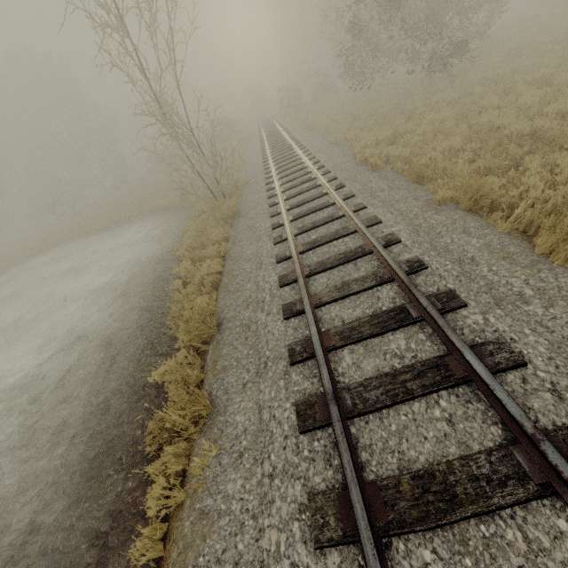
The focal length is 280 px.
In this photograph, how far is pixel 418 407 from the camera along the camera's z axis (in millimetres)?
3002

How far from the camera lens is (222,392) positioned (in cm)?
439

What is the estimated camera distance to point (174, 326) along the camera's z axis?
7.02 metres

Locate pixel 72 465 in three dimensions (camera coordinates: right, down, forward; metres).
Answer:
(-3.88, 3.32, 5.20)

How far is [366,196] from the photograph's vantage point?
7.63m

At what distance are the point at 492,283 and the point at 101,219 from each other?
29.9m

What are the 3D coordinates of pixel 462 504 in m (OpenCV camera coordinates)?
(1.42, 1.75, 2.26)

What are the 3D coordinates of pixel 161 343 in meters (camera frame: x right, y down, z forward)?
(-3.09, 1.51, 7.14)

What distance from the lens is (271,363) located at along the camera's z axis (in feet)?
14.1

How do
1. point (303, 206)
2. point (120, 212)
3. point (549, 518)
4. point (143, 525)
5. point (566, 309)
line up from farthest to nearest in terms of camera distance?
point (120, 212)
point (303, 206)
point (143, 525)
point (566, 309)
point (549, 518)

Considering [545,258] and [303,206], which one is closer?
[545,258]

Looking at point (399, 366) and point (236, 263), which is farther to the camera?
point (236, 263)

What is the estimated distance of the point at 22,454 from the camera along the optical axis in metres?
5.97

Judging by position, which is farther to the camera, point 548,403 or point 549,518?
point 548,403

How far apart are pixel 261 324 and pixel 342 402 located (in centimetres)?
232

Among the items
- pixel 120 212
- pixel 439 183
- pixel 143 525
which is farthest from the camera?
pixel 120 212

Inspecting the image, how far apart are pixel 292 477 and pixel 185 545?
1.40 meters

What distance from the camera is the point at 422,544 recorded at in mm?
2215

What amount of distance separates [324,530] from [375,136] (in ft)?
49.5

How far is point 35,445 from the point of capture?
6051 millimetres

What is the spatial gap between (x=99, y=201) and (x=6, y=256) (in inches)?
506

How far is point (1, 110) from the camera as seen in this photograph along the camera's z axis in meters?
33.5

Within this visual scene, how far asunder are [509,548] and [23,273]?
30.5m
